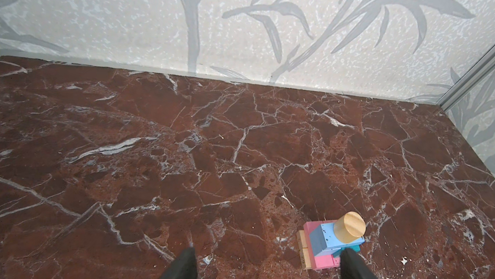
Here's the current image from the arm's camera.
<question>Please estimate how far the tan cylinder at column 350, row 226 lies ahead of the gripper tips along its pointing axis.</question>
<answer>15.0 centimeters</answer>
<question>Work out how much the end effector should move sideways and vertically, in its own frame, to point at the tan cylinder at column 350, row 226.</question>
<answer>right by 10.2 centimeters, down by 14.7 centimeters</answer>
